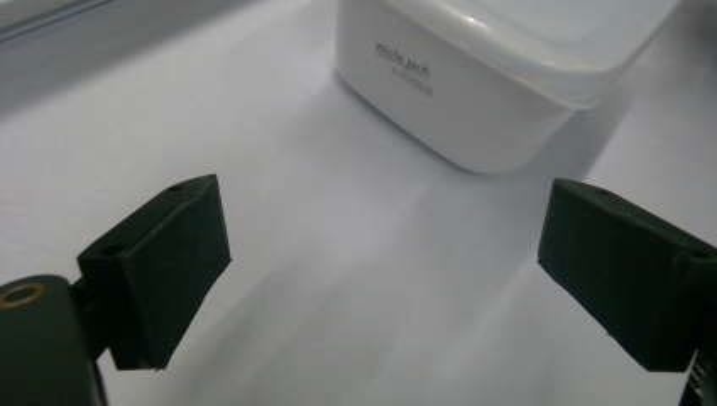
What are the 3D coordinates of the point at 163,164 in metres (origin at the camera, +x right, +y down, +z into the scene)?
(-0.076, -0.015, 0.144)

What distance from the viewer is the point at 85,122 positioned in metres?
0.150

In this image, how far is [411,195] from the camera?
15.1 cm

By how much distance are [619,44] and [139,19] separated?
0.210 m

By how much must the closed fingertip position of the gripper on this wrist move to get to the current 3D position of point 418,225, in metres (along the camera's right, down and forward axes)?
(0.014, 0.003, 0.032)

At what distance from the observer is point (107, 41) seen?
175 mm

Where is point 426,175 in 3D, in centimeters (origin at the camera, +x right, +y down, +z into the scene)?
(3.0, -1.2, 15.7)

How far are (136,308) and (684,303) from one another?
95 mm

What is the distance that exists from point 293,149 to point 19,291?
10.7 centimetres

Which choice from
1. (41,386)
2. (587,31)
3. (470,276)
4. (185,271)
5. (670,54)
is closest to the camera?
(41,386)

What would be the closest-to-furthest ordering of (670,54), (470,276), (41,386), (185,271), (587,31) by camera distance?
1. (41,386)
2. (185,271)
3. (587,31)
4. (470,276)
5. (670,54)

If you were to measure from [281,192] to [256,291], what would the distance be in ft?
0.132

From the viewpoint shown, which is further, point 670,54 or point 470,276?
point 670,54

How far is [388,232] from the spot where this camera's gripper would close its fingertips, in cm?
2.9

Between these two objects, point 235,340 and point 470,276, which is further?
point 470,276

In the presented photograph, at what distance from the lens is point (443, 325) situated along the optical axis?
125 millimetres

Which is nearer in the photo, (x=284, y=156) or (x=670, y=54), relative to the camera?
(x=284, y=156)

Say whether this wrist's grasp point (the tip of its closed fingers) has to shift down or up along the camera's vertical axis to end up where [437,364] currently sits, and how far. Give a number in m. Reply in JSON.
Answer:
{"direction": "down", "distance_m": 0.046}

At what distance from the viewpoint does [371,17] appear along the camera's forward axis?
132mm

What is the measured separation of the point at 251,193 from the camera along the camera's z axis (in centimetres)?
14.2

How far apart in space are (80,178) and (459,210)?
0.483 feet

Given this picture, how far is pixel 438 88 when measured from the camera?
133 millimetres

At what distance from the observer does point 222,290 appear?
12.2 cm

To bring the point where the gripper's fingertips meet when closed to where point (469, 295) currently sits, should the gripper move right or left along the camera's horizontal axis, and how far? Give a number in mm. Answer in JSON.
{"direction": "right", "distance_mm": 30}

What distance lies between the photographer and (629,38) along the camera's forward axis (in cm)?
11.3

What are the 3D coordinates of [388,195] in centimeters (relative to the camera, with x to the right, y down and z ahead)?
(1.3, -0.3, 15.0)
